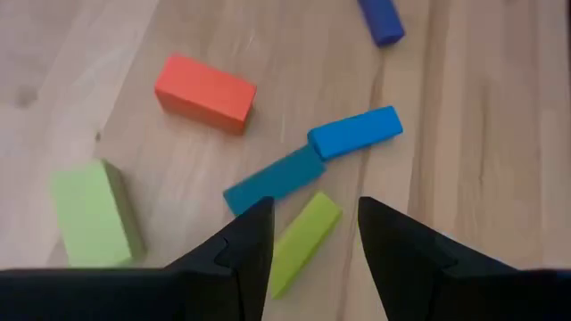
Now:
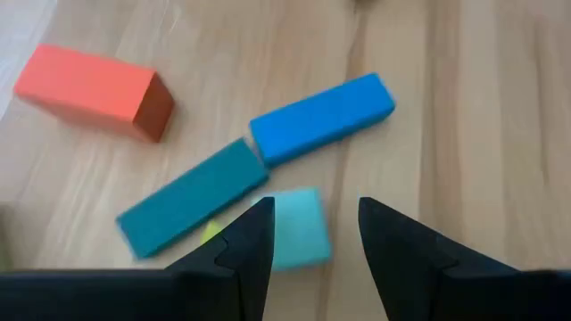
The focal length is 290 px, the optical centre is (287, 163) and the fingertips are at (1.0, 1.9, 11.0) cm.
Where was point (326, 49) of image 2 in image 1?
[358, 81]
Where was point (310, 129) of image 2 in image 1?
[350, 140]
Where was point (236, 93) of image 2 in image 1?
[296, 106]
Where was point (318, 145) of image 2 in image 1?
[351, 151]
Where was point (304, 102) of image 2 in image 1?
[347, 121]
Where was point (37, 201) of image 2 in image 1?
[149, 171]
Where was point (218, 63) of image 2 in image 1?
[282, 82]
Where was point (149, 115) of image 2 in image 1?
[245, 117]
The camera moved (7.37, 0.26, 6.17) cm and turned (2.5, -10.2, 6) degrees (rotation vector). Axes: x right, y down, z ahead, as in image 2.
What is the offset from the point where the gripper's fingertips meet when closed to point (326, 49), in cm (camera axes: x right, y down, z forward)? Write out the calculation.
Same point in image 1: (358, 81)
Lens distortion: small
Corrected for the turn = (358, 81) rotated by (-2.5, 10.2, -6) degrees = (405, 80)
Parallax in x = 405 - 326 = 79 px
Pixels from centre = 405 - 287 = 118 px
Depth = (focal length × move right - pixels from centre × move ahead) / parallax = (290 × 7.37 - 118 × 6.17) / 79 = (2137.3 - 728.06) / 79 = 1409.24 / 79 = 17.8 cm
Right of the camera = (x - centre x) × depth / focal length = (326 - 287) × 17.8 / 290 = 2.4 cm
Down from the camera = (y - centre y) × depth / focal length = (49 - 163) × 17.8 / 290 = -7.0 cm
From the fingertips = (right, down, depth) - fingertips = (2.4, -7.0, 17.8) - (1.0, 1.9, 11.0) = (1.4, -8.9, 6.8) cm
Between the fingers? no
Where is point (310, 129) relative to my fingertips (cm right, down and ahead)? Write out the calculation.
Same point in image 1: (350, 140)
Lens distortion: small
Corrected for the turn = (350, 140) rotated by (-2.5, 10.2, -6) degrees = (404, 142)
Parallax in x = 404 - 310 = 94 px
Pixels from centre = 404 - 287 = 117 px
Depth = (focal length × move right - pixels from centre × move ahead) / parallax = (290 × 7.37 - 117 × 6.17) / 94 = (2137.3 - 721.89) / 94 = 1415.41 / 94 = 15.1 cm
Right of the camera = (x - centre x) × depth / focal length = (310 - 287) × 15.1 / 290 = 1.2 cm
Down from the camera = (y - centre y) × depth / focal length = (129 - 163) × 15.1 / 290 = -1.8 cm
From the fingertips = (right, down, depth) - fingertips = (1.2, -1.8, 15.1) - (1.0, 1.9, 11.0) = (0.2, -3.7, 4.1) cm
Between the fingers? no
